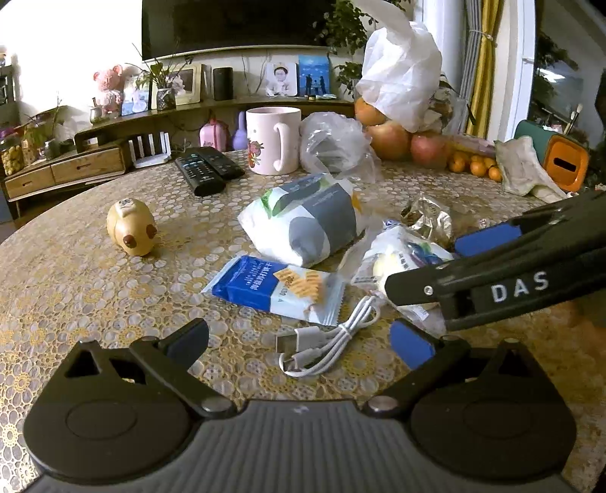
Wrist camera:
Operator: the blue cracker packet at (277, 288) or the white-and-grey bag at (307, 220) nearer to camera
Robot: The blue cracker packet
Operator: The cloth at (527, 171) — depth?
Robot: 0.453 m
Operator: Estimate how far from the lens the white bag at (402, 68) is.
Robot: 0.341 m
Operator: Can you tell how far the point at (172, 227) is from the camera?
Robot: 0.285 m
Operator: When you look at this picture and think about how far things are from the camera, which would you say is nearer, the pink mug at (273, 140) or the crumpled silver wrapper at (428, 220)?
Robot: The crumpled silver wrapper
